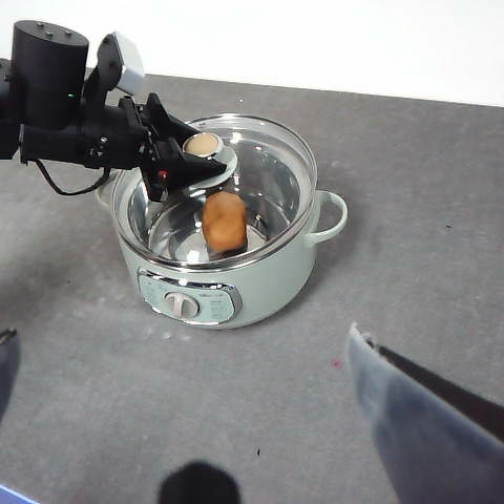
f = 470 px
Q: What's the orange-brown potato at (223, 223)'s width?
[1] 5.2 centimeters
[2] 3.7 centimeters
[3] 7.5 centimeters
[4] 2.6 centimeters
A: [1] 5.2 centimeters
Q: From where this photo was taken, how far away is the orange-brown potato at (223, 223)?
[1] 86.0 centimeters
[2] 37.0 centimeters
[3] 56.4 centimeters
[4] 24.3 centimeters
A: [3] 56.4 centimeters
